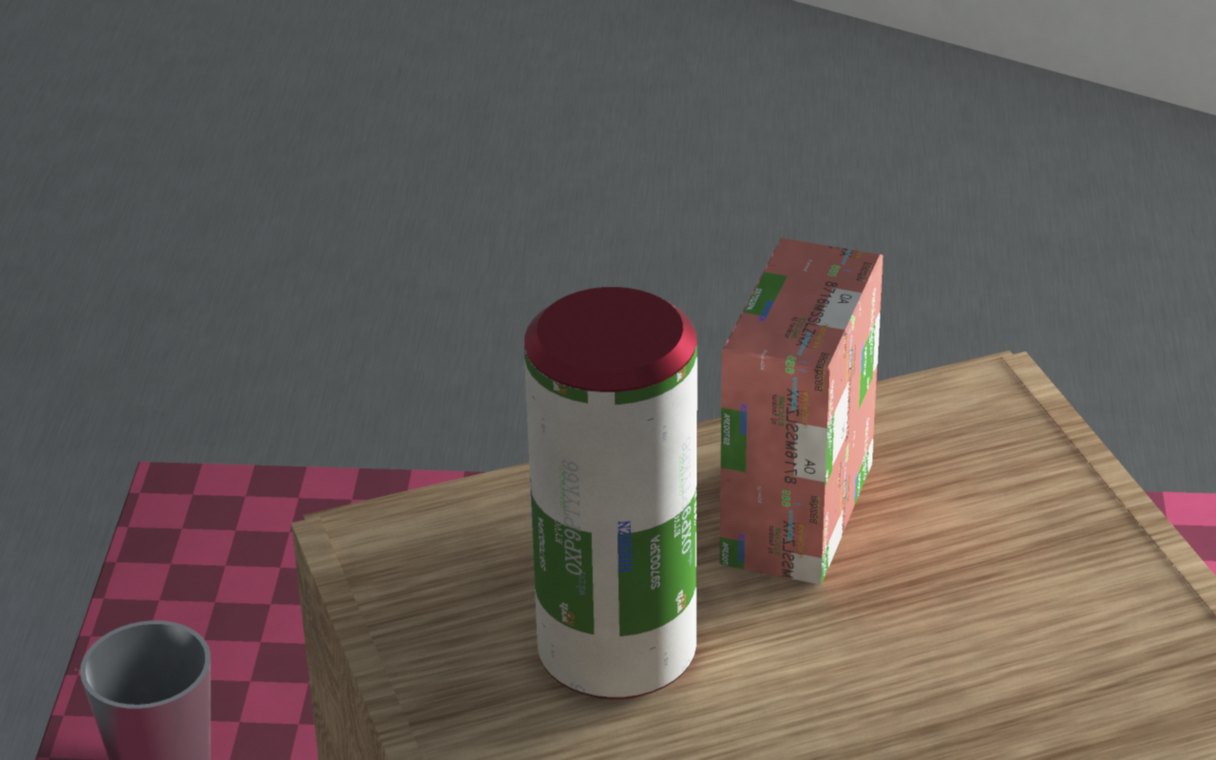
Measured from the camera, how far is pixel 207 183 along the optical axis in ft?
12.636

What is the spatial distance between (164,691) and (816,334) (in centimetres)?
81.6

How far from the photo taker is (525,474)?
0.960m

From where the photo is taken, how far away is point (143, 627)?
5.109 ft

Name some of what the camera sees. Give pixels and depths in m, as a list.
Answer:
- box [798,408]: 0.865 m

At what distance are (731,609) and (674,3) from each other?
345.1cm

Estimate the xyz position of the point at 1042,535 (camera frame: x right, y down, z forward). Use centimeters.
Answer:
(15.4, 5.5, 92.7)

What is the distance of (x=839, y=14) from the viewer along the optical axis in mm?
4236

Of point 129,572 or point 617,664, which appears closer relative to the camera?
point 617,664

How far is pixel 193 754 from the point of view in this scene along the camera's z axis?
154.4 centimetres

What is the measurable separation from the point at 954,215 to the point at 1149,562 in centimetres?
286.6

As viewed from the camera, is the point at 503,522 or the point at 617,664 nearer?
the point at 617,664

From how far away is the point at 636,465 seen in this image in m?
0.801

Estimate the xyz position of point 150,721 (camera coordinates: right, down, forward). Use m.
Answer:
(-0.264, 0.197, 1.507)

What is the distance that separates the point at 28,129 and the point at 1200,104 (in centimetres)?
178.1

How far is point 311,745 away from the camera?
5.319 feet

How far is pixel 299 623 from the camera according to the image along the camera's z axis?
1.713 metres

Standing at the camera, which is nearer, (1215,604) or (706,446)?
(1215,604)
